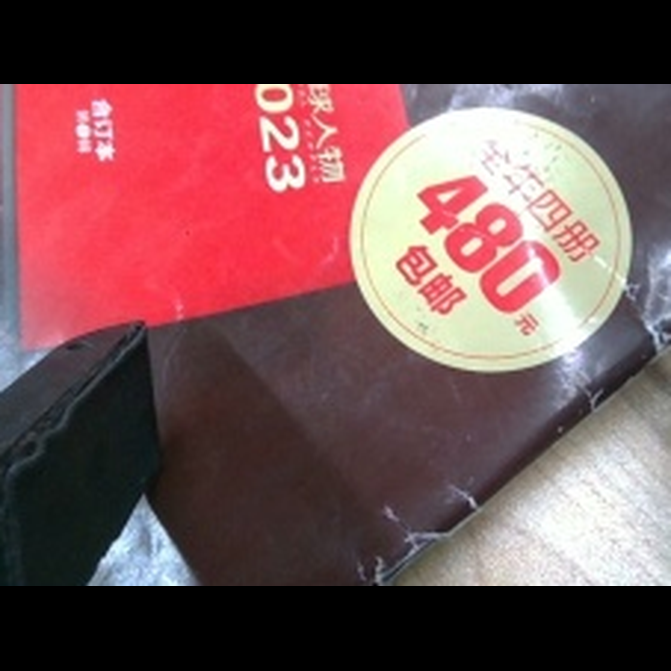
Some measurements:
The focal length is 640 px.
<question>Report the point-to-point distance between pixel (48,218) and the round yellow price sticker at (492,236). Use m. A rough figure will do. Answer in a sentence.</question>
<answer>It comes to 0.07 metres.</answer>
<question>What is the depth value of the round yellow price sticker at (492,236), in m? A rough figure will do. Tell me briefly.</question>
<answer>About 0.09 metres.</answer>
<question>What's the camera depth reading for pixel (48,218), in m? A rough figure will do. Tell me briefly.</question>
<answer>0.10 metres from the camera.</answer>
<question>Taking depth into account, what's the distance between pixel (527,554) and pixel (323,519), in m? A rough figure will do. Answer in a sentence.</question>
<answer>I get 0.03 metres.</answer>
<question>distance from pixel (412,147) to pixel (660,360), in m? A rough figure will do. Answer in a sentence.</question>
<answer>I'd say 0.05 metres.</answer>
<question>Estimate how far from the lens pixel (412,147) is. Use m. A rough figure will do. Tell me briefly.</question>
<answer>Estimated at 0.09 metres.</answer>
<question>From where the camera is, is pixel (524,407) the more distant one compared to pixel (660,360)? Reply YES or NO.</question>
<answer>NO</answer>
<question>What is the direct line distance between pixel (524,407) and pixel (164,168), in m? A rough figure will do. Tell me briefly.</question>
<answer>About 0.06 metres, straight-line.</answer>
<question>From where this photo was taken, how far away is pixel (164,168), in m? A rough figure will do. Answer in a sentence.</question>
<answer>It's roughly 0.10 metres from the lens.</answer>
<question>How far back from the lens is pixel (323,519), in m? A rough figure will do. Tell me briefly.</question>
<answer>Somewhere near 0.08 metres.</answer>
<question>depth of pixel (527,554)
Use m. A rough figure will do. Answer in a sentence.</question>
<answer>It's about 0.10 metres away.</answer>
